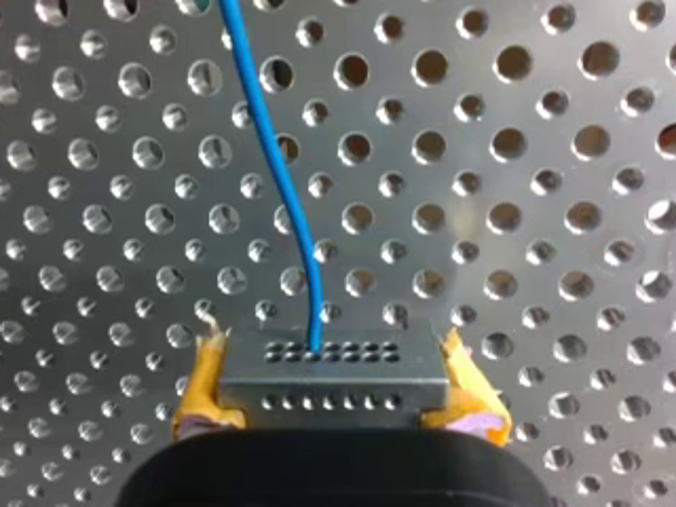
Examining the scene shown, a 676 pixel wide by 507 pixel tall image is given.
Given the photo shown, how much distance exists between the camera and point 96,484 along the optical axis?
237 mm

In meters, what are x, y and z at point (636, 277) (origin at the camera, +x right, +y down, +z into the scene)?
(0.082, 0.007, 0.178)

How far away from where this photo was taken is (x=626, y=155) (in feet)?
0.545

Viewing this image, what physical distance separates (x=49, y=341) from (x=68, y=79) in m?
0.089

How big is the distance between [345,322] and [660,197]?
9.3cm

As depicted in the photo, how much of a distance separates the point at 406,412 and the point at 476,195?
8.0 centimetres

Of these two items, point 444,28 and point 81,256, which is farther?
point 81,256

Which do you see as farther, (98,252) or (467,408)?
(98,252)

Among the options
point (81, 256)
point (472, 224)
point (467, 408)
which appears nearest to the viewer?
point (467, 408)

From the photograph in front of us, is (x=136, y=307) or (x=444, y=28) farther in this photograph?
(x=136, y=307)

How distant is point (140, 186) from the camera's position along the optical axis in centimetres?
18.8

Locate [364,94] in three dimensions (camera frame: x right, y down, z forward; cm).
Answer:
(0.7, -4.2, 16.9)

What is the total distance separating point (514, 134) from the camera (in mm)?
169

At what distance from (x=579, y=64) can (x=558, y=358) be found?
0.274 feet

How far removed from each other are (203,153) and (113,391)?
0.310 feet

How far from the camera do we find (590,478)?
207 millimetres

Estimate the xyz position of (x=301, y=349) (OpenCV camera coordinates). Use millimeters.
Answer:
(-7, 19, 122)

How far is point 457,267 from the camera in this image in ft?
0.604

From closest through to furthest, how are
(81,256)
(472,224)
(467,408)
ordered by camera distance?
1. (467,408)
2. (472,224)
3. (81,256)

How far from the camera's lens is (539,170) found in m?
0.170

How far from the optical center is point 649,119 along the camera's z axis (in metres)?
0.162

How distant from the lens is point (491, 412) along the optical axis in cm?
11.3
